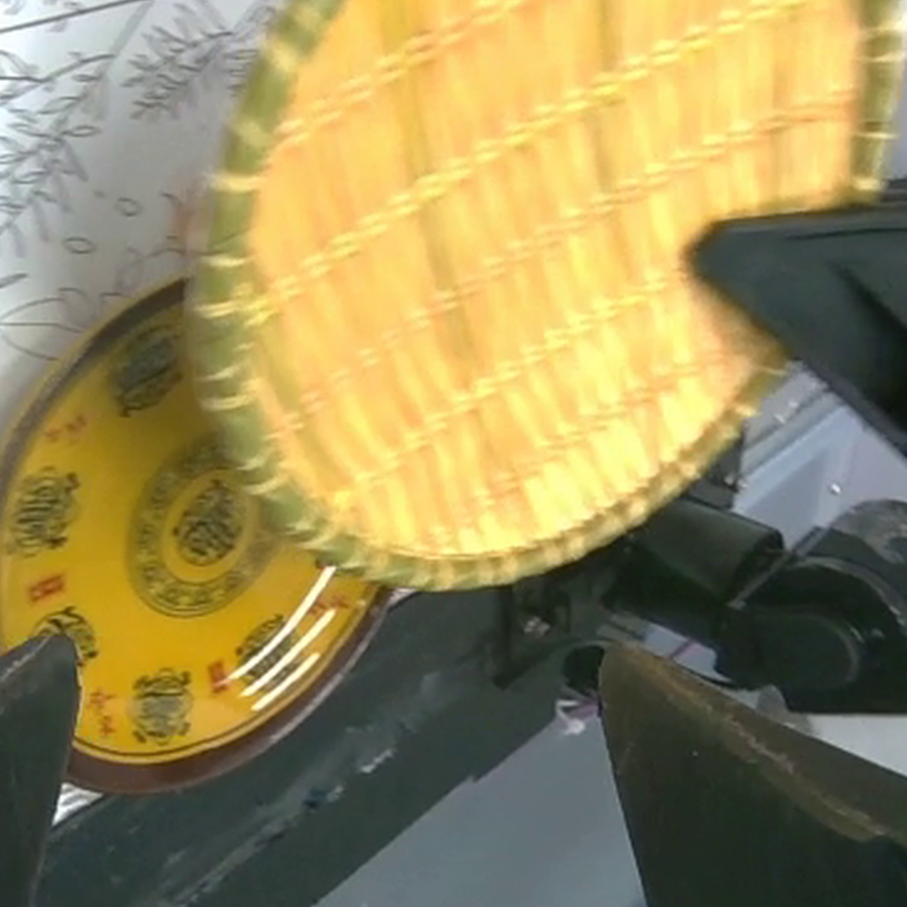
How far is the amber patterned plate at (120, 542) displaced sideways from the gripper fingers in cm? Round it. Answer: Left by 6 centimeters
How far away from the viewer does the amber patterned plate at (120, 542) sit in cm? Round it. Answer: Roughly 25 centimeters
